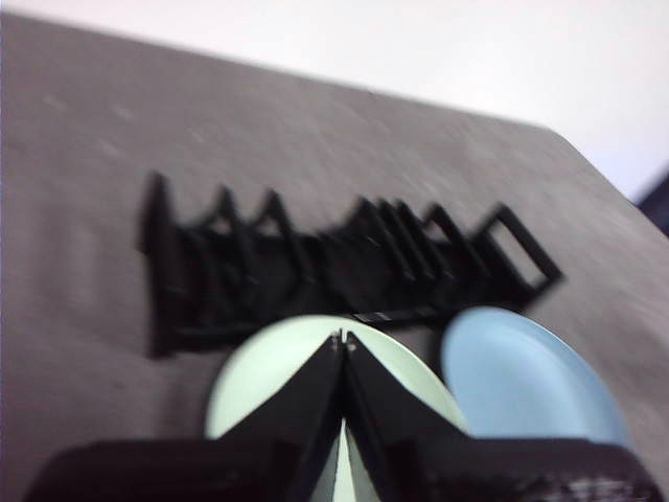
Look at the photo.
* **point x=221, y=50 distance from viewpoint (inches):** 29.0
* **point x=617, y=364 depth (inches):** 21.7
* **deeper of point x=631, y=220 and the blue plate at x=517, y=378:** point x=631, y=220
